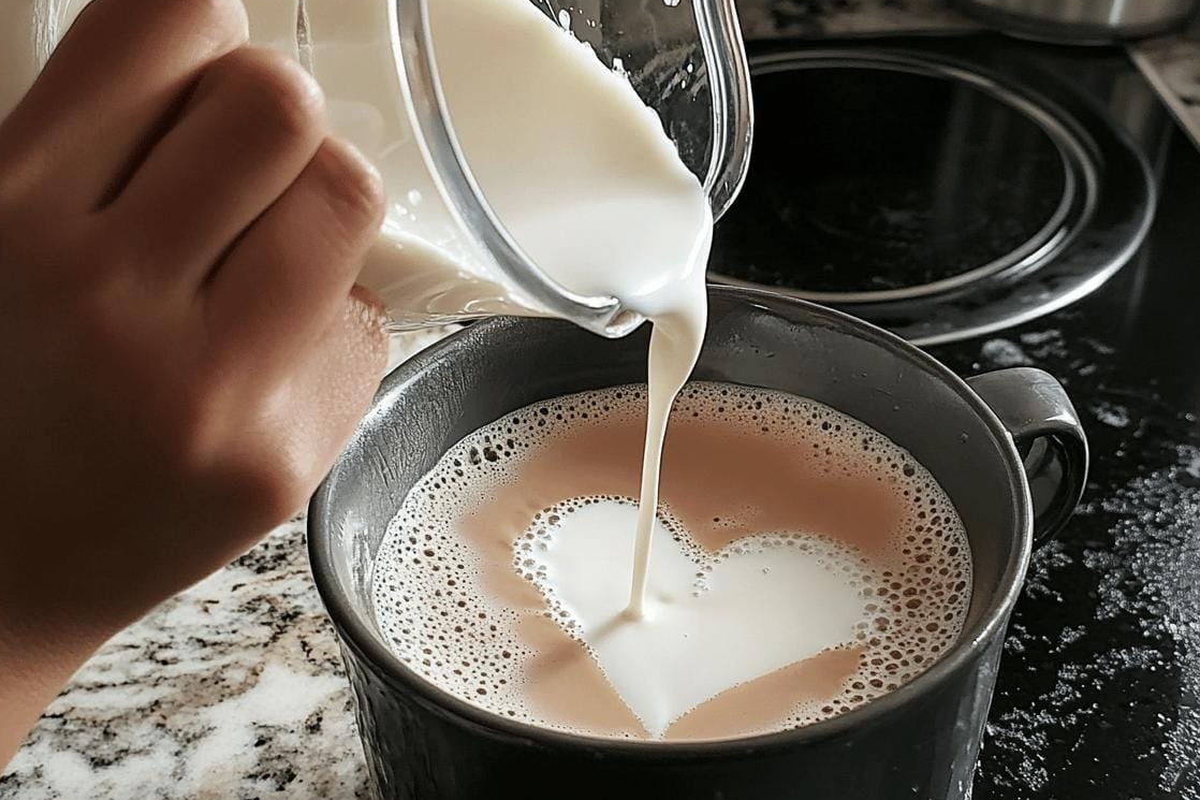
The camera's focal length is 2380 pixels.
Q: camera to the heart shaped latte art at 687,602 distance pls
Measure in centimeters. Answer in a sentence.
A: The range from the camera to the heart shaped latte art at 687,602 is 43.6 cm.
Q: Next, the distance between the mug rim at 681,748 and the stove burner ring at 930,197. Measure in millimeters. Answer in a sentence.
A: The straight-line distance between the mug rim at 681,748 and the stove burner ring at 930,197 is 330 mm.
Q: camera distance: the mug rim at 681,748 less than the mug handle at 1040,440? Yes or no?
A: Yes
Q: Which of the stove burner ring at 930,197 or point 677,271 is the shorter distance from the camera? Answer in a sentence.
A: Of the stove burner ring at 930,197 and point 677,271, the one in front from the camera's view is point 677,271.
